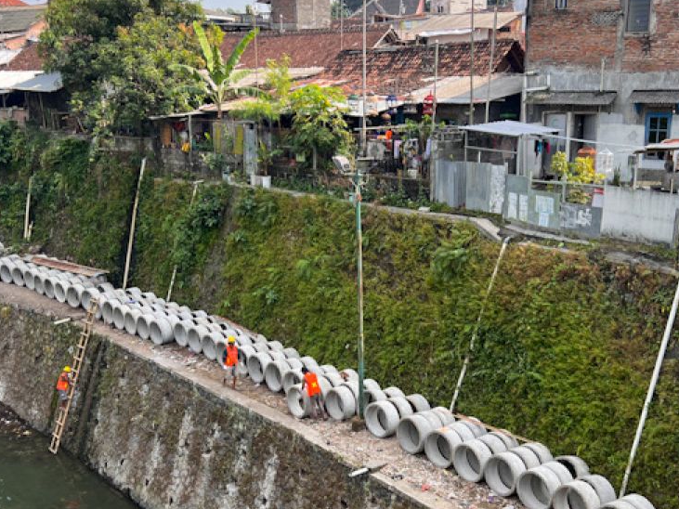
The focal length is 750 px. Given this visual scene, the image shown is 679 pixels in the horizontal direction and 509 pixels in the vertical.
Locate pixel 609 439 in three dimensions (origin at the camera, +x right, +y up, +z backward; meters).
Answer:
(4.28, -2.94, -12.09)

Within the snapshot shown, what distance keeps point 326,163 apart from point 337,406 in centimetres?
782

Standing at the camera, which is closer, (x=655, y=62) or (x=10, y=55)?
(x=655, y=62)

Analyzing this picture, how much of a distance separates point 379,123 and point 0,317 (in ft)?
40.6

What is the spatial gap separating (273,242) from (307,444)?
23.2ft

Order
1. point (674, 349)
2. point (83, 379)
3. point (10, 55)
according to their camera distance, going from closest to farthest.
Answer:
1. point (674, 349)
2. point (83, 379)
3. point (10, 55)

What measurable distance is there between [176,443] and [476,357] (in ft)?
21.2

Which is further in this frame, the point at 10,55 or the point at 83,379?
the point at 10,55

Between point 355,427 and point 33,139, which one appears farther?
point 33,139

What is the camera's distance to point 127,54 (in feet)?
77.6

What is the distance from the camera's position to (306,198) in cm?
1904

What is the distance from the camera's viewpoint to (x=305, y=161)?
2021 centimetres

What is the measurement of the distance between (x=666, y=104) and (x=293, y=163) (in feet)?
31.5

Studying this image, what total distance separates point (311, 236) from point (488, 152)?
5.46m

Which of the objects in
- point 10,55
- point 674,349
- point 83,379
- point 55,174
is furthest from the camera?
point 10,55

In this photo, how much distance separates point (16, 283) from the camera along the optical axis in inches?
909

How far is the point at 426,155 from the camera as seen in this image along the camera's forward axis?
62.0ft

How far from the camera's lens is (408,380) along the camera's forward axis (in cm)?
1508

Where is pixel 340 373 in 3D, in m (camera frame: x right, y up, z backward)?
(0.01, -2.40, -15.15)

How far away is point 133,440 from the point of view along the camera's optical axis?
54.5 ft

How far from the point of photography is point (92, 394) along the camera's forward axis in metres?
18.2

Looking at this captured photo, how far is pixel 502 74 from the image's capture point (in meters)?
22.5

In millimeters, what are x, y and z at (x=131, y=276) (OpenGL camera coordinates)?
(-6358, -666, -22749)
